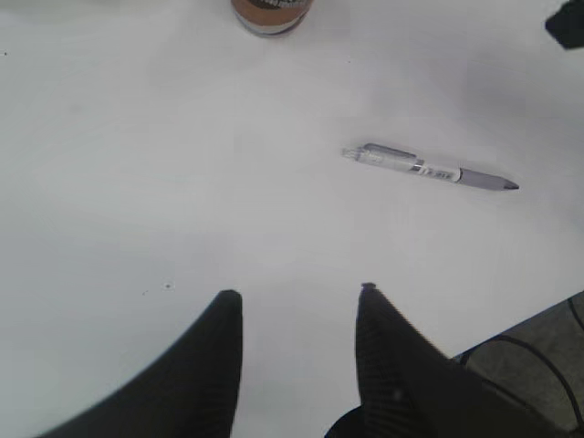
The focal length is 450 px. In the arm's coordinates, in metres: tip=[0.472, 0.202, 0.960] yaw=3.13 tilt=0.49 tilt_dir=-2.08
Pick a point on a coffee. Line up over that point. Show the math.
Coffee: pixel (266, 17)
Where the gripper would land: (227, 267)
Offset right in the image ≈ 0.021 m
Offset up in the image ≈ 0.164 m
Image right, in the arm's axes = (cos(yaw), sin(yaw)) = (cos(3.13), sin(3.13)) = (-1.000, 0.012)
Image up, in the arm's axes = (-sin(yaw), cos(yaw)) = (-0.012, -1.000)
Move = offset right × image right + offset up × image up = 0.021 × (-1.000, 0.012) + 0.164 × (-0.012, -1.000) = (-0.023, -0.164) m
Goal = tip + move = (0.472, 0.202) + (-0.023, -0.164) = (0.449, 0.038) m
Distance to move = √((-0.023)² + (-0.164)²) = 0.166 m
Already lined up (within 0.02 m)? 0.166 ≥ 0.02, so no
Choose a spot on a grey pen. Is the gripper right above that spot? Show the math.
Grey pen: pixel (371, 154)
Where the gripper would land: (227, 267)
Offset right in the image ≈ 0.103 m
Offset up in the image ≈ 0.081 m
Image right, in the arm's axes = (cos(yaw), sin(yaw)) = (cos(3.13), sin(3.13)) = (-1.000, 0.012)
Image up, in the arm's axes = (-sin(yaw), cos(yaw)) = (-0.012, -1.000)
Move = offset right × image right + offset up × image up = 0.103 × (-1.000, 0.012) + 0.081 × (-0.012, -1.000) = (-0.104, -0.080) m
Goal = tip + move = (0.472, 0.202) + (-0.104, -0.080) = (0.368, 0.122) m
Distance to move = √((-0.104)² + (-0.080)²) = 0.131 m
Lined up (within 0.02 m)? 0.131 ≥ 0.02, so no
